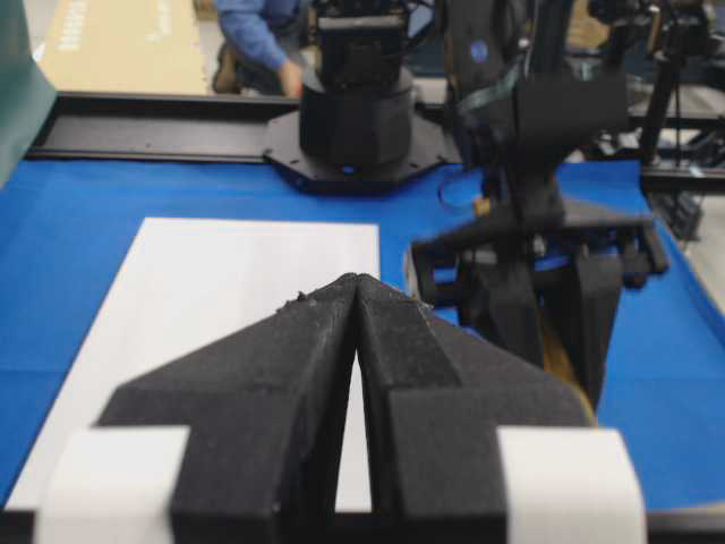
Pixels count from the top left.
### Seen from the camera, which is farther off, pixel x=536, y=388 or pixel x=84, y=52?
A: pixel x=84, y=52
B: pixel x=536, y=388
A

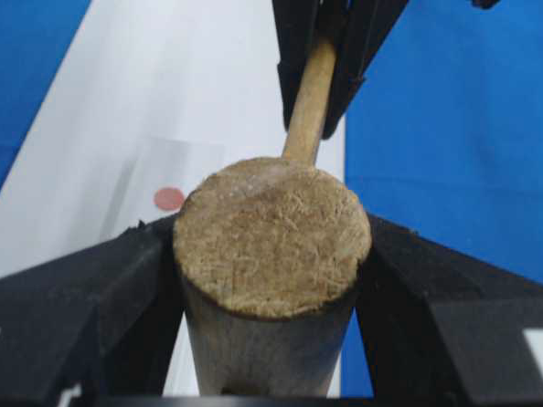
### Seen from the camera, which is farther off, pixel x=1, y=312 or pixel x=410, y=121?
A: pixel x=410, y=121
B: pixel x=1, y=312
A

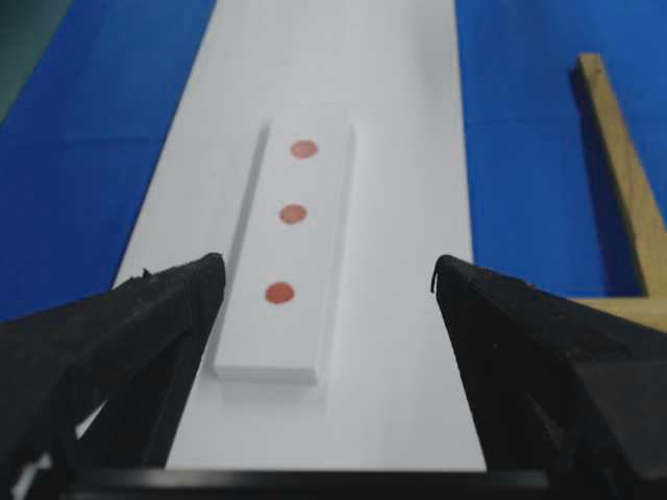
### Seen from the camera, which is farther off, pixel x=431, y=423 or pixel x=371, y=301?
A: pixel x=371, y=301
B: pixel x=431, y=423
A

